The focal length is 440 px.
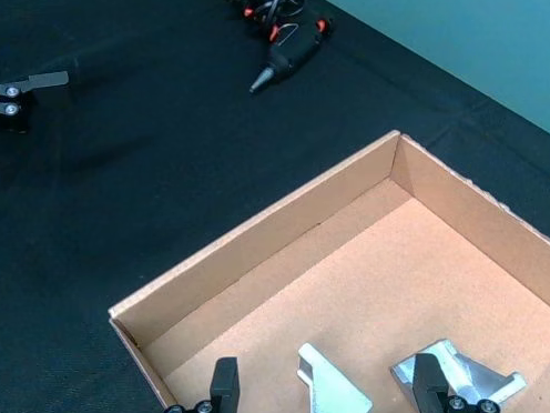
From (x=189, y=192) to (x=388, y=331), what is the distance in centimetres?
15.9

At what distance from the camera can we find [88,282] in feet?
0.86

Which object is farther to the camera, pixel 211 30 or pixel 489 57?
pixel 489 57

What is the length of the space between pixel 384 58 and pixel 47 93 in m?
0.28

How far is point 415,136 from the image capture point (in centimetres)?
33.3

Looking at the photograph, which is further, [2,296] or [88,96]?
[88,96]

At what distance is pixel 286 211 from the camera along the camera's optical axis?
0.813ft

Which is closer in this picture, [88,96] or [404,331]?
[404,331]

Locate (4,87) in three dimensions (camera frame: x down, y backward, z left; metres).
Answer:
(-0.058, -0.219, 0.132)

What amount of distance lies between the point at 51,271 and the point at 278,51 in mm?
240

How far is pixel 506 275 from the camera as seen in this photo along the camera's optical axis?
0.837 feet

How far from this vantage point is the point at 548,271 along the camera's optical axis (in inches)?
9.16

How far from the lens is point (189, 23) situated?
434 mm

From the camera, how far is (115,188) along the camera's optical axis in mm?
305

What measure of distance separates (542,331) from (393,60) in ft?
0.85

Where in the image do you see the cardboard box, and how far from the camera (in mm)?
[262,240], 249 mm

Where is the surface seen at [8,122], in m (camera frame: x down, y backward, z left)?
(-0.041, -0.221, 0.132)

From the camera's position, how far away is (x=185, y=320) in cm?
24.3
